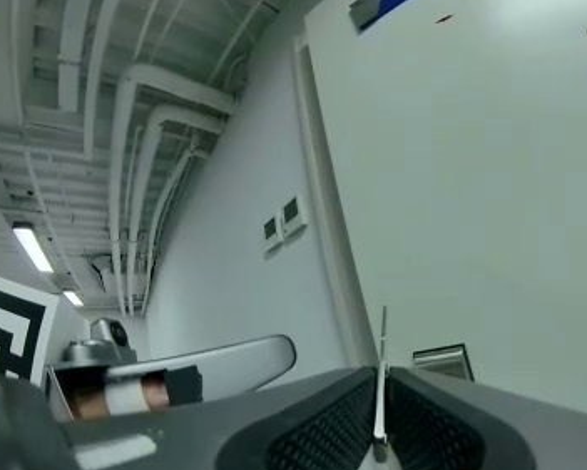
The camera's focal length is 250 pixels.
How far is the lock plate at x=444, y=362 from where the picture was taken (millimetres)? 225
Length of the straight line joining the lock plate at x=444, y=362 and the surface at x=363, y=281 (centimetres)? 14.9
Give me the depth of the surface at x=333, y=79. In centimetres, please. 44.2
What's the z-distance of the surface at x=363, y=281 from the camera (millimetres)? 333
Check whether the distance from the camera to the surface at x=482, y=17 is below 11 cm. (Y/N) N.
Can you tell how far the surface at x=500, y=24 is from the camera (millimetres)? 197
